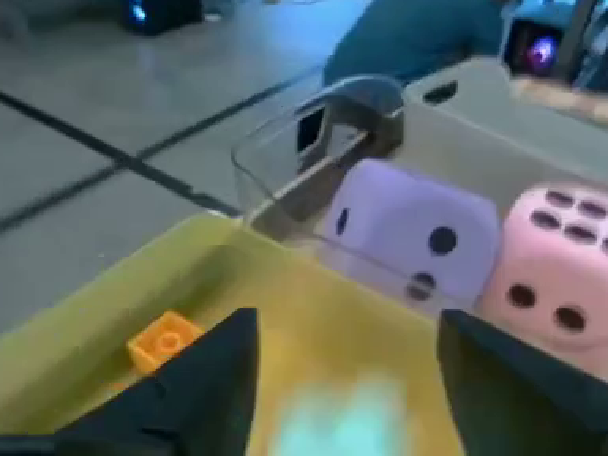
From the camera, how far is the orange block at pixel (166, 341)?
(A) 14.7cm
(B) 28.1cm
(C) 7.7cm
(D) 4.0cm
B
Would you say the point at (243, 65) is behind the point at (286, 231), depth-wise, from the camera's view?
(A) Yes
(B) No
A
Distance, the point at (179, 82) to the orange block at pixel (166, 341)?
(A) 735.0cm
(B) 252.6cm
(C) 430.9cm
B
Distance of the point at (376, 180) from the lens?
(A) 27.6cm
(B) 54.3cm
A
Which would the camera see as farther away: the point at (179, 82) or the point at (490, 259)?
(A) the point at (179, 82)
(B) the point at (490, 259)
A
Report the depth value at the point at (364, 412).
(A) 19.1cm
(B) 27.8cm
B
